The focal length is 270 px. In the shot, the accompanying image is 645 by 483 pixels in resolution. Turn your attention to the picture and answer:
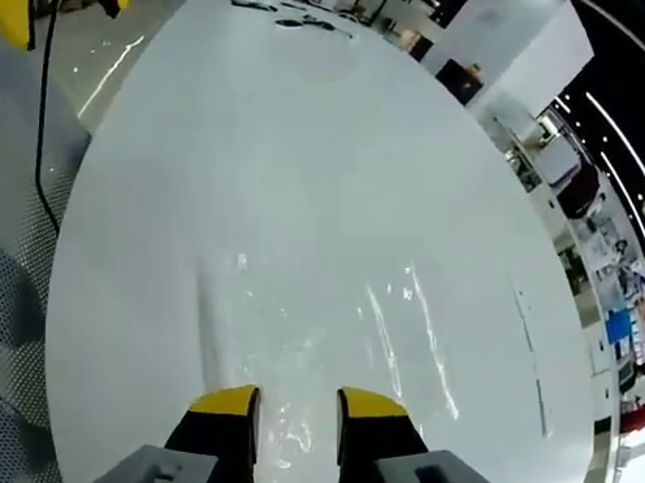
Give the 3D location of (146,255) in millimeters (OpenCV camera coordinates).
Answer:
(-120, 8, 161)

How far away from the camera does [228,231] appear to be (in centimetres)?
20.1

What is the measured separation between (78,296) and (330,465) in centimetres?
20.5

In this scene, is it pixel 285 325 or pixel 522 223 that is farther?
pixel 522 223

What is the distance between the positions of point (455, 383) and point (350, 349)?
132mm

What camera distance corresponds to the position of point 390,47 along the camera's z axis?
1099mm

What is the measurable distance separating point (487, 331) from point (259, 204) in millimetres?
304

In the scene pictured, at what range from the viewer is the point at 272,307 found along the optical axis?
0.612ft

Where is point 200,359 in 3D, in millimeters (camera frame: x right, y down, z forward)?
(-74, 72, 146)

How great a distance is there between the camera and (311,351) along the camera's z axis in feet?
0.598

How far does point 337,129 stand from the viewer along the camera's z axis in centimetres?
35.3

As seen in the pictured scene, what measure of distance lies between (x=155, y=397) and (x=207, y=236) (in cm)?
11.9

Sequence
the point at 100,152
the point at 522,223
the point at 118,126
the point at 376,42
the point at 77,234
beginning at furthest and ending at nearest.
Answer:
the point at 376,42 > the point at 522,223 > the point at 118,126 > the point at 100,152 > the point at 77,234

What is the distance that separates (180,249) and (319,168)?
0.171m

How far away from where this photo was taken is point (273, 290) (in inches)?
7.63

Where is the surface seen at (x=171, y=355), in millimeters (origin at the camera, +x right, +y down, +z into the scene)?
(-91, 69, 138)

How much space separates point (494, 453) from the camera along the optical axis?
0.202 meters

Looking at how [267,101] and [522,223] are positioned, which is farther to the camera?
[522,223]

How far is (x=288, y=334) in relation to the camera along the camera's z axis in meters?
0.181

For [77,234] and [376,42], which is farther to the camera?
[376,42]

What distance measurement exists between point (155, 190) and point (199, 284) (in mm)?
90

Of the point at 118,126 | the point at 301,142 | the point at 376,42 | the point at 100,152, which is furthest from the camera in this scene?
the point at 376,42

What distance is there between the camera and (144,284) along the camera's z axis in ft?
0.497
